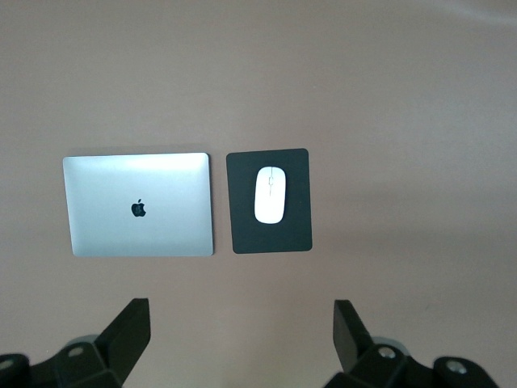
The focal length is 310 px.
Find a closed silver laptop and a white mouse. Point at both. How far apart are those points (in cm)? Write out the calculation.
Closed silver laptop: pixel (138, 205), depth: about 64.5 cm
White mouse: pixel (270, 196), depth: about 62.0 cm
Gap across the image: about 27.2 cm
Depth gap = 64.5 - 62.0 = 2.5 cm
Straight-line distance = sqrt(gap across the image^2 + depth gap^2) = sqrt(27.2^2 + 2.5^2) = 27.3 cm
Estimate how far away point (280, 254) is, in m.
0.652
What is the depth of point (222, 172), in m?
0.636
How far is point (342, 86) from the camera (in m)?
0.603
